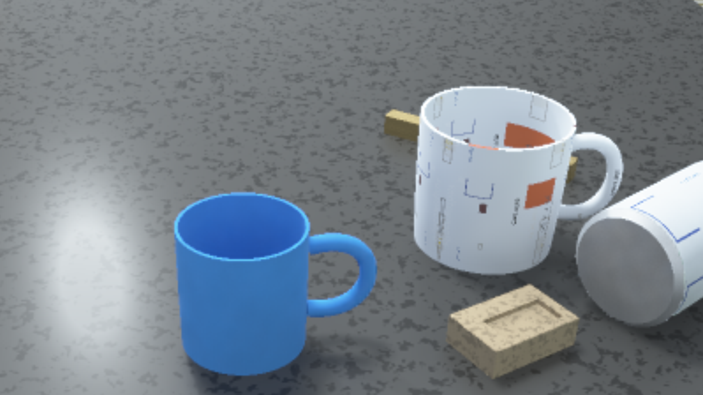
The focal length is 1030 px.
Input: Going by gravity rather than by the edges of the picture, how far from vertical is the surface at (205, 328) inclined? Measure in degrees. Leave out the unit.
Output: 1
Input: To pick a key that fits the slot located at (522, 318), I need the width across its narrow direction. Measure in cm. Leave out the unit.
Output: 2.1
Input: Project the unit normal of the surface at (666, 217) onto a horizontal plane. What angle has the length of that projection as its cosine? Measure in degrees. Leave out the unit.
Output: 74
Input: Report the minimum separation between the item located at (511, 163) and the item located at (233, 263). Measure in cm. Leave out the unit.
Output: 8.7
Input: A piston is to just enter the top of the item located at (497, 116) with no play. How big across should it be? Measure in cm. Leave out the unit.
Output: 9.3
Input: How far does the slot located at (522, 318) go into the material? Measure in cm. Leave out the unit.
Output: 0.3
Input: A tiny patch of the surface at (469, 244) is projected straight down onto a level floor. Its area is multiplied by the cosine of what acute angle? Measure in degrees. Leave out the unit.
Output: 87
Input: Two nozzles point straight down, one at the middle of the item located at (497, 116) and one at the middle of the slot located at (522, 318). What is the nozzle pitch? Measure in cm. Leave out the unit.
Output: 12.2
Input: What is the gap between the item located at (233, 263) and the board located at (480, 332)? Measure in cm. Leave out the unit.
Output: 4.7
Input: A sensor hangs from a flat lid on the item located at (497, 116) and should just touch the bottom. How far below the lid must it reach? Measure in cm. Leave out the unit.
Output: 8.7
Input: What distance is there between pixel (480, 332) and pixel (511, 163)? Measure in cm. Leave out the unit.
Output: 11.0
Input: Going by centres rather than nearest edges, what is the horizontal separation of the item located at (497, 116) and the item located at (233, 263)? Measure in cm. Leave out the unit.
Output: 19.6
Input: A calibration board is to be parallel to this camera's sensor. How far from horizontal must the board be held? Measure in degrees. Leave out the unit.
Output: 61
